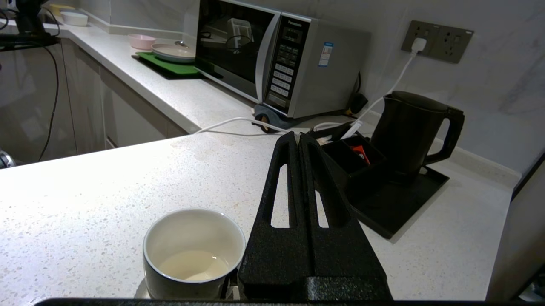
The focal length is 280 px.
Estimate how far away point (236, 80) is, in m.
0.875
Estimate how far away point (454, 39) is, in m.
0.768
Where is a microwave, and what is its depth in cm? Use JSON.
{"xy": [282, 56], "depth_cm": 72.9}
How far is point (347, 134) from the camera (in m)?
0.627
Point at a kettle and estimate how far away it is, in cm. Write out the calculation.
Pixel: (413, 117)
Opposite edges: (401, 183), (427, 98)
Size in the image = sqrt((427 - 401)^2 + (183 - 98)^2) = 89 px
True size ≈ 19.2 cm
Distance from the camera = focal length * true size / size in the image = 280 * 19.2 / 89 = 60.4 cm
